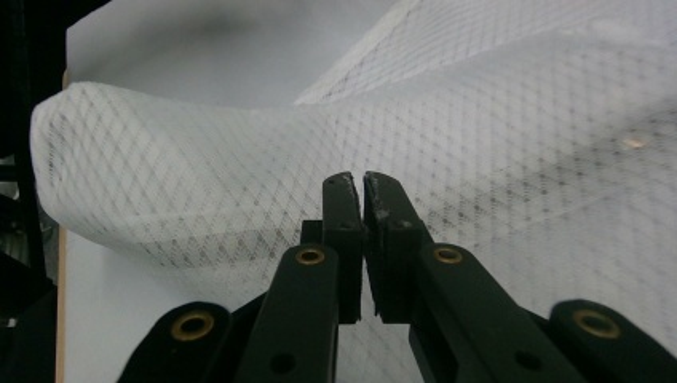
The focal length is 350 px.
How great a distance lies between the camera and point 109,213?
5.34 inches

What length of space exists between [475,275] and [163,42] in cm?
28.2

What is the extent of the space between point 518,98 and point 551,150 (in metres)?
0.030

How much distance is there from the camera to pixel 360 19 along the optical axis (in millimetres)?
214

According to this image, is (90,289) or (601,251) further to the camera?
(90,289)

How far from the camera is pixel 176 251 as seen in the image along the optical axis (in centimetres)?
13.5

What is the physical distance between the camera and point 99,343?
158 millimetres

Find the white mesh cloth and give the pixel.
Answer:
[240, 192]

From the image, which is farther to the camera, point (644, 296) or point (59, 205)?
point (59, 205)

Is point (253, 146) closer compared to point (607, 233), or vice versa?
point (607, 233)

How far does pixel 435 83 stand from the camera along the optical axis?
0.568 feet

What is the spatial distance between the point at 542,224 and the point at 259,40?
0.198 m

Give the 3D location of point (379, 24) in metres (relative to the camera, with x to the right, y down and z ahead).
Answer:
(0.025, -0.101, 0.208)

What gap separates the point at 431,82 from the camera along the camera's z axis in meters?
0.174

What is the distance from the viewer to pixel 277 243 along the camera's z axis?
14.2 cm

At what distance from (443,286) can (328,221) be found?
0.030 m

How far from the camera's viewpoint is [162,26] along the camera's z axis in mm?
271

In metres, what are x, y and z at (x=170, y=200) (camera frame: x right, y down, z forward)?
(-0.067, 0.003, 0.139)
